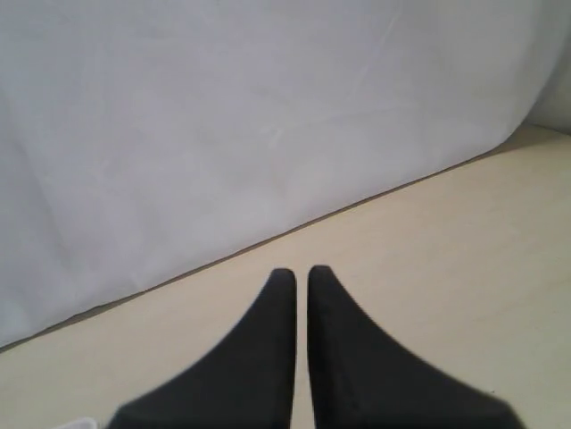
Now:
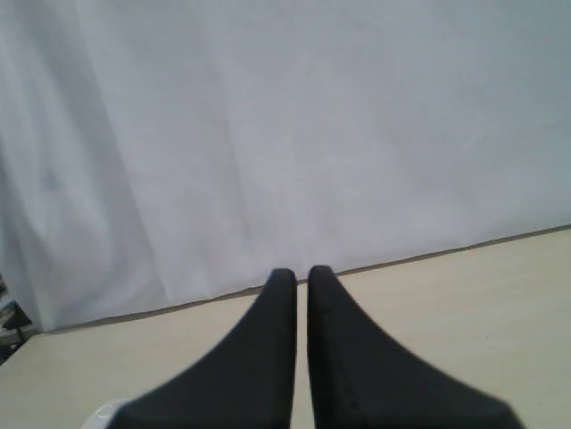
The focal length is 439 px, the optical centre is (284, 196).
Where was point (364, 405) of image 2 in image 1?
on the gripper
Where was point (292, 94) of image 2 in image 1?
[91, 103]
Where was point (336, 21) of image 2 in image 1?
[128, 27]
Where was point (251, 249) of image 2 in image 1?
[72, 273]
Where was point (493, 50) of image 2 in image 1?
[281, 54]
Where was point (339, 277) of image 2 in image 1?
[174, 282]
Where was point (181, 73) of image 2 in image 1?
out of view
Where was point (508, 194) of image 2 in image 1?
[312, 181]
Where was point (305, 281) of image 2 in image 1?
[139, 294]
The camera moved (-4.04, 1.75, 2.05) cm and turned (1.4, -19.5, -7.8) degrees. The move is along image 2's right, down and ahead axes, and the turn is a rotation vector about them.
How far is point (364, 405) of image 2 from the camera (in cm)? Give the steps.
Match in image 1: it moves with the camera, so can't triangulate
Depth ≈ 5.5 cm
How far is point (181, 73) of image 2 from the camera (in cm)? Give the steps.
Match in image 1: out of view, so can't triangulate
Depth ≈ 67.8 cm
